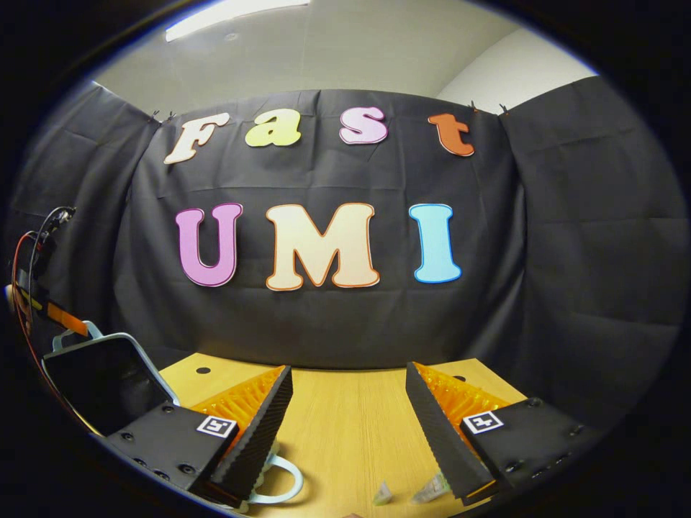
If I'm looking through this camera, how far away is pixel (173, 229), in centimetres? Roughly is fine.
71 centimetres

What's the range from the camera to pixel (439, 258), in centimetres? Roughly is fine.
77 centimetres

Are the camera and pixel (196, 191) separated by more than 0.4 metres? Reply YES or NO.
YES

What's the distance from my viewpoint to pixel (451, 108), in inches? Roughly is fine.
33 inches

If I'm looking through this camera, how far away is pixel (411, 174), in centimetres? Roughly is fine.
80 centimetres

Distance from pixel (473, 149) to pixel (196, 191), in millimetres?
1193 millimetres

